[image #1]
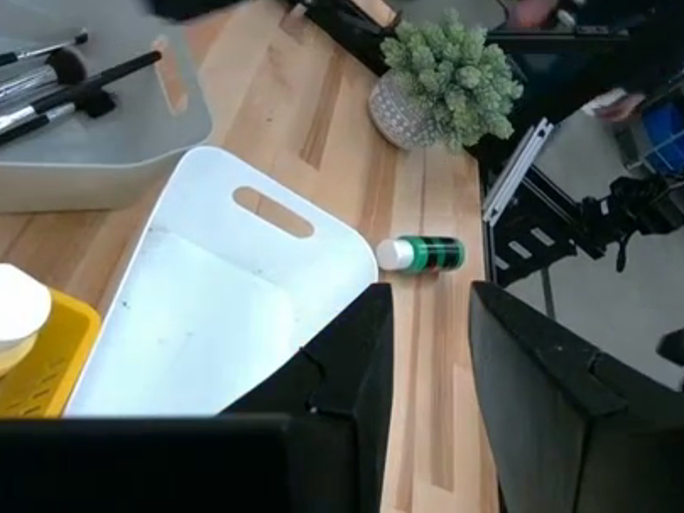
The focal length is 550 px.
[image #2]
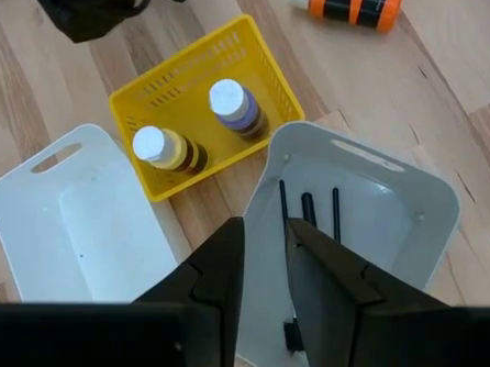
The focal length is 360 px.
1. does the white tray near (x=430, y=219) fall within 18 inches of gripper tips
Yes.
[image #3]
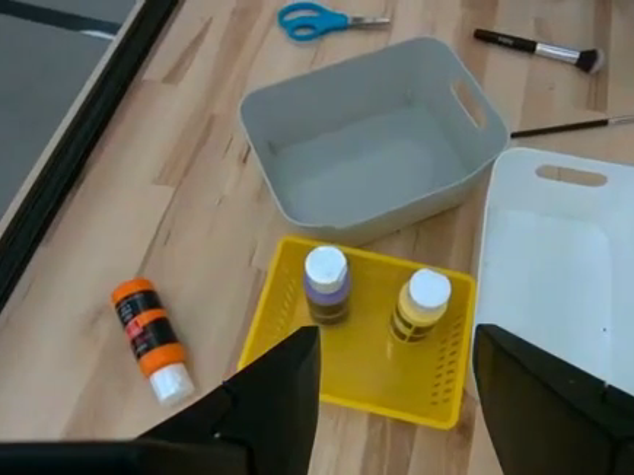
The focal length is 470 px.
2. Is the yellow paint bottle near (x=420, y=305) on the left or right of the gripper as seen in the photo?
Right.
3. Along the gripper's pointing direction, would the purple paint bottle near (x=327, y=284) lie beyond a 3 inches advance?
Yes.
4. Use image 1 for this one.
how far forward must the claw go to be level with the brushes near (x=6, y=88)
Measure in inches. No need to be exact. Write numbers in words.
Nine inches.
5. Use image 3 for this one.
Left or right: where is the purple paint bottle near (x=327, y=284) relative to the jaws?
Left.
